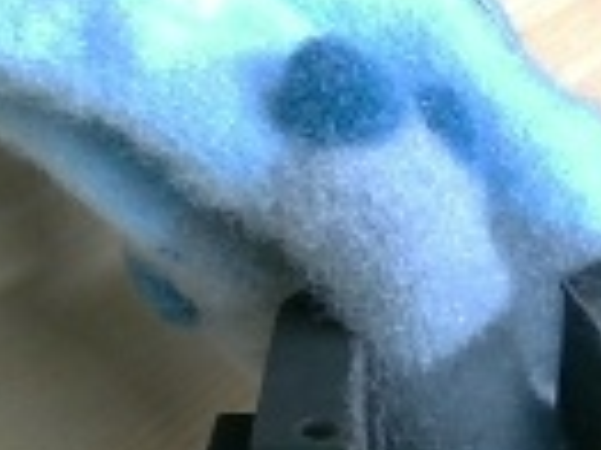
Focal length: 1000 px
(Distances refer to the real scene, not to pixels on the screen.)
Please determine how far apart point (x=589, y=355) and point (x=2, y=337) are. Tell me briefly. roughly 8.4 cm
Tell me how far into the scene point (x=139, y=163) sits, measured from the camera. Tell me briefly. Around 9.4 cm.
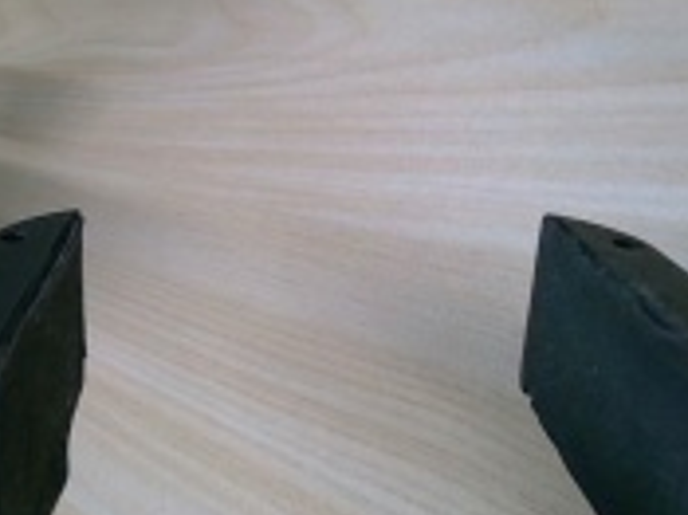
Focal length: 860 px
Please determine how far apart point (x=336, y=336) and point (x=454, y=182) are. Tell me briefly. roughly 3.8 cm
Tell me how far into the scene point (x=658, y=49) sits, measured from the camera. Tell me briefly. Around 15.6 cm.
